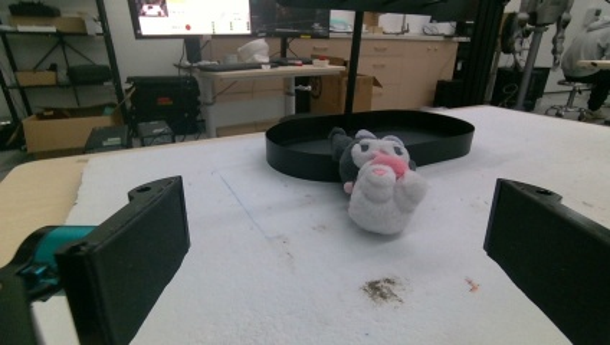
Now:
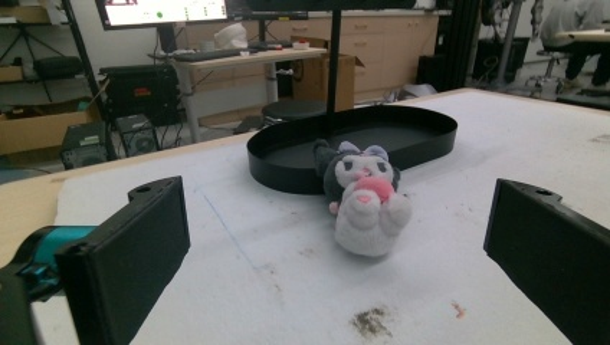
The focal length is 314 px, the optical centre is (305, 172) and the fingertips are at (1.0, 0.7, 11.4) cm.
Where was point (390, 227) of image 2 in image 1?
[405, 202]
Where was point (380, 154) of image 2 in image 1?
[396, 141]
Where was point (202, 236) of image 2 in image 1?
[217, 209]
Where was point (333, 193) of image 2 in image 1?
[348, 174]
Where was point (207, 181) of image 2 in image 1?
[225, 166]
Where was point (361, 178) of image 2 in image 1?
[377, 156]
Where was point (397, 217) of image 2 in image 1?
[412, 192]
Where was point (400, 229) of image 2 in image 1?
[415, 205]
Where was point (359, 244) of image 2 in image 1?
[373, 217]
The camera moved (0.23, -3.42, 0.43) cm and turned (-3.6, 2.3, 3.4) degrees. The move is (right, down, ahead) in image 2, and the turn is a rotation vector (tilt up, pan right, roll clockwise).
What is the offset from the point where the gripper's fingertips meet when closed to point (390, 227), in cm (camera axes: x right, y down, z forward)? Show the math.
Match in image 1: (405, 202)
Lens distortion: small
Without the rotation = (405, 202) rotated by (3.6, -2.3, -3.4) degrees = (392, 176)
Shift in y = 176 - 227 = -51 px
Pixels from centre = 176 - 172 = 4 px
Depth = (focal length · move down - pixels from centre · move ahead) / shift = (314 · (-3.42) - 4 · 0.43) / (-51) = (-1073.88 - 1.72) / (-51) = -1075.6 / (-51) = 21.1 cm
Right of the camera = (x - centre x) · depth / focal length = (390 - 305) · 21.1 / 314 = 5.7 cm
Down from the camera = (y - centre y) · depth / focal length = (227 - 172) · 21.1 / 314 = 3.7 cm
Offset = (right, down, depth) - fingertips = (5.7, 3.7, 21.1) - (1.0, 0.7, 11.4) = (4.7, 3.0, 9.7) cm
Between the fingers? no
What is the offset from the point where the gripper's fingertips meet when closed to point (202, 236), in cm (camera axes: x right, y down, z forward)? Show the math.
Match in image 1: (217, 209)
Lens distortion: small
Without the rotation = (217, 209) rotated by (3.6, -2.3, -3.4) degrees = (206, 195)
Shift in y = 195 - 236 = -41 px
Pixels from centre = 195 - 172 = 23 px
Depth = (focal length · move down - pixels from centre · move ahead) / shift = (314 · (-3.42) - 23 · 0.43) / (-41) = (-1073.88 - 9.89) / (-41) = -1083.77 / (-41) = 26.4 cm
Right of the camera = (x - centre x) · depth / focal length = (202 - 305) · 26.4 / 314 = -8.7 cm
Down from the camera = (y - centre y) · depth / focal length = (236 - 172) · 26.4 / 314 = 5.4 cm
Offset = (right, down, depth) - fingertips = (-8.7, 5.4, 26.4) - (1.0, 0.7, 11.4) = (-9.7, 4.7, 15.0) cm
Between the fingers? no
